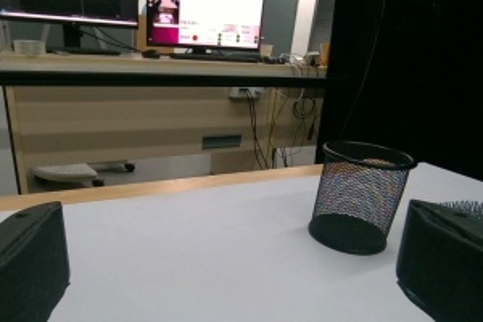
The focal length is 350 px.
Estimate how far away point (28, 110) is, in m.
1.303
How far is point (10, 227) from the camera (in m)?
0.076
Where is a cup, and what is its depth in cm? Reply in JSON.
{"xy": [364, 174], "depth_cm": 32.6}
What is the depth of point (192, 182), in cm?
57.1
